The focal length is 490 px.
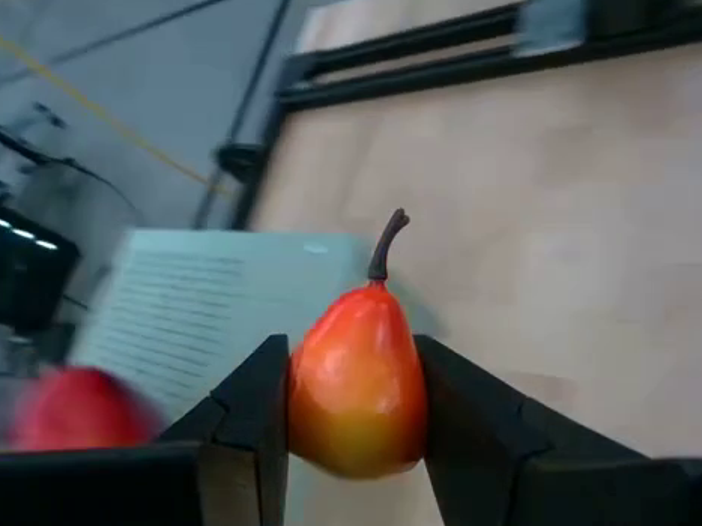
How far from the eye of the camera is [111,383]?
9.14 inches

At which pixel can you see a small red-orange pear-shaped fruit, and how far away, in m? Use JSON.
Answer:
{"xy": [360, 374], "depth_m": 0.086}

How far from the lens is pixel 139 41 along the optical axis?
116.42 inches

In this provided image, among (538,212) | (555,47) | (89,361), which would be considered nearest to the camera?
(89,361)

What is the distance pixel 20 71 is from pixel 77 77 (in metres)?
0.564

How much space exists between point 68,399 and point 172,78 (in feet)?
8.746

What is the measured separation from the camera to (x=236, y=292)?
31.0 centimetres

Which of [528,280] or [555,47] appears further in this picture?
[555,47]

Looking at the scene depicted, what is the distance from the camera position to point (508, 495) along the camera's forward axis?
64mm

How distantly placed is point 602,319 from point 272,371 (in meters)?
0.324

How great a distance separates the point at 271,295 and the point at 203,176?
188.4cm

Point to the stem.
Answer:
[384,248]

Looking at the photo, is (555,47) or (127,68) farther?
(127,68)

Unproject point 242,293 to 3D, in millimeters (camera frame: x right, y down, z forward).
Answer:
(-70, 20, 307)

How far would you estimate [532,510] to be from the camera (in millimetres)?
59

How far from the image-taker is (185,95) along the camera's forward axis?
239.9cm

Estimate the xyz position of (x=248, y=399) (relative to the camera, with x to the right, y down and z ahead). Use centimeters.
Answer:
(-1.6, 2.1, 7.3)

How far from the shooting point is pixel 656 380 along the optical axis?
0.321 meters

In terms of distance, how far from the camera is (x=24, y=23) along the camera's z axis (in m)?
3.589
